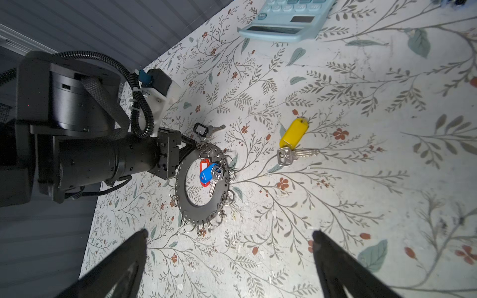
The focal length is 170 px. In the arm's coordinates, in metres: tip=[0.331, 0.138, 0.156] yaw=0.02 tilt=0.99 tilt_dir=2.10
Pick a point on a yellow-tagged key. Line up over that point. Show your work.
Yellow-tagged key: at (293, 136)
Where the gripper would land: (299, 224)
Offset right in the image ≈ 0.009 m (measured in the arm's xy plane; from this camera angle, the point appears left of the landing spot)
Offset up in the image ≈ 0.104 m
Image right, in the arm's axes = (cos(yaw), sin(yaw)) = (cos(0.02), sin(0.02)) = (1.000, 0.020)
Image up, in the arm's axes = (-sin(yaw), cos(yaw)) = (-0.020, 1.000)
Move = offset right * image right + offset up * image up = 0.009 * (1.000, 0.020) + 0.104 * (-0.020, 1.000) = (0.007, 0.104) m
Target = tip + move = (0.331, 0.138) + (0.007, 0.104) = (0.338, 0.242) m
Length of the move = sqrt(0.007^2 + 0.104^2) = 0.104 m
Already lined up (within 0.02 m)? 0.104 >= 0.02, so no
